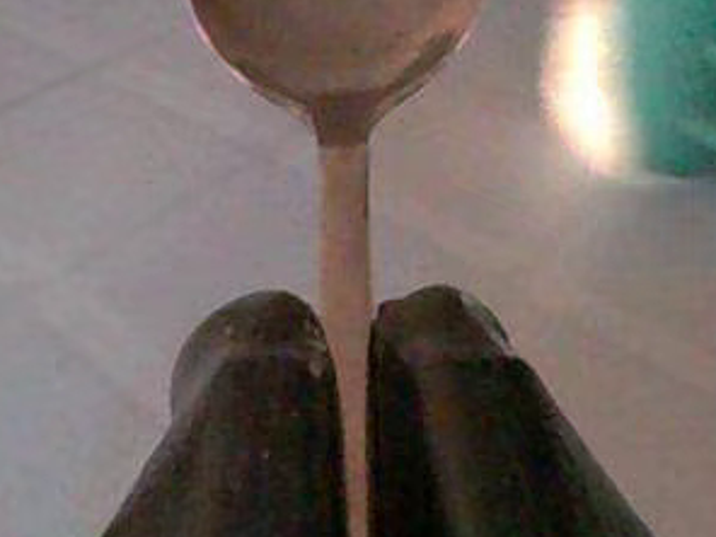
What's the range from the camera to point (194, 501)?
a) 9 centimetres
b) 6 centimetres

b) 6 centimetres

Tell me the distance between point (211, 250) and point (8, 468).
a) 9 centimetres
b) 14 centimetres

a) 9 centimetres

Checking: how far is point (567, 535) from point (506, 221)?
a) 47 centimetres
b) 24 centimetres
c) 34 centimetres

b) 24 centimetres

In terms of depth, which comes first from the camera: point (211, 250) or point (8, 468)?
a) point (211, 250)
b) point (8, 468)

b) point (8, 468)

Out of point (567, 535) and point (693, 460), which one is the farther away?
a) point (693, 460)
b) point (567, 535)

a) point (693, 460)

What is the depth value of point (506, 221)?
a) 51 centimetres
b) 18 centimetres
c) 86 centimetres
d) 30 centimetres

d) 30 centimetres

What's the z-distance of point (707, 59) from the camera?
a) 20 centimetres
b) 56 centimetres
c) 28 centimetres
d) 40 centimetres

c) 28 centimetres

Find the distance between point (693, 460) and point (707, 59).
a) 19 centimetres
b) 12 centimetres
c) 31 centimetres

b) 12 centimetres

